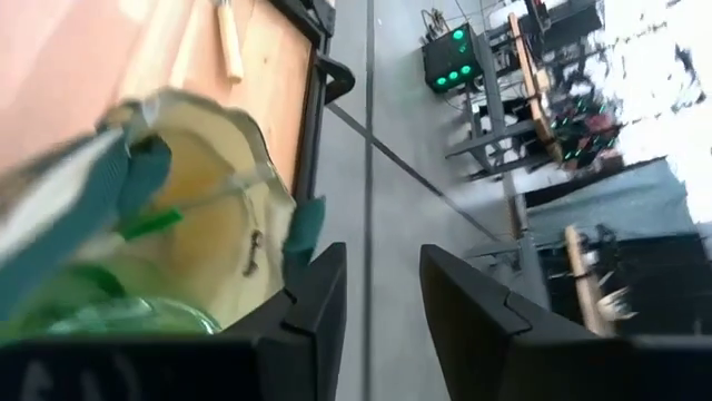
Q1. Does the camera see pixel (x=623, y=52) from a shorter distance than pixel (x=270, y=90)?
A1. No

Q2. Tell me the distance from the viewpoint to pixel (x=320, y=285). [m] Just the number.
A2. 0.08

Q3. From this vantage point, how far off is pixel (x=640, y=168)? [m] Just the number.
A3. 2.88

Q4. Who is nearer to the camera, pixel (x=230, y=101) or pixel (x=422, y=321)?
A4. pixel (x=230, y=101)

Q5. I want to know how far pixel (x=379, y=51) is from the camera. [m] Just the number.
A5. 2.82

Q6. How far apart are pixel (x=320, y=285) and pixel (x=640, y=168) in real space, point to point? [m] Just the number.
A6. 3.65

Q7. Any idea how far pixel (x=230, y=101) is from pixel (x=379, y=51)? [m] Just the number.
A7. 2.68

